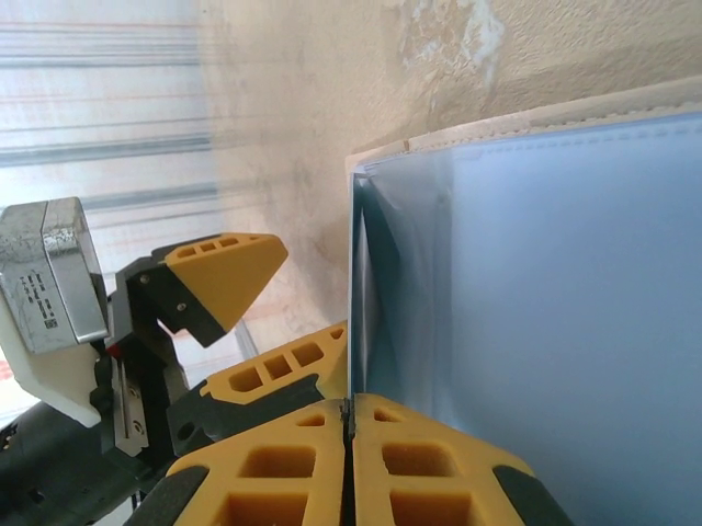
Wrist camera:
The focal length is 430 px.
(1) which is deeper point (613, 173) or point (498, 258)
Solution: point (498, 258)
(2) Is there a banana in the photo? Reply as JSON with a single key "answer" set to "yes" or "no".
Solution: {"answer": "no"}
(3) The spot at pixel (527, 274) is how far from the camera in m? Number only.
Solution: 0.088
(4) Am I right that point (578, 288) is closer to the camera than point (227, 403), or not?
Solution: yes
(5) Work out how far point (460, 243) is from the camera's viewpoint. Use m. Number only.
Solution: 0.106
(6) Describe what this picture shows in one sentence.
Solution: A gripper with yellow fingers is at the edge of a pale blue, see-through sleeve with a stitched beige border, while a second yellow-fingered gripper is visible on the left.
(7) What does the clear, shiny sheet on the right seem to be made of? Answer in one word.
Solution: Plastic
